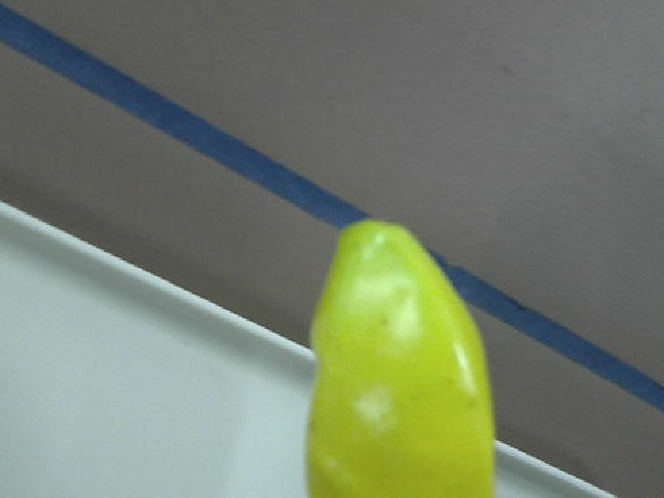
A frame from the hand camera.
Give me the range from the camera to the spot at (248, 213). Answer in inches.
Somewhere near 7.9 in.
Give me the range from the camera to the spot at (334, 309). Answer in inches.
Somewhere near 5.5 in.
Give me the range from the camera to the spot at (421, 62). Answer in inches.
Somewhere near 8.7 in.
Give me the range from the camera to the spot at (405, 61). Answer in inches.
Somewhere near 8.6 in.
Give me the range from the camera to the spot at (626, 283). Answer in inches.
Somewhere near 9.6 in.
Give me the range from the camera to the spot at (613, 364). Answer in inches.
Somewhere near 9.5 in.
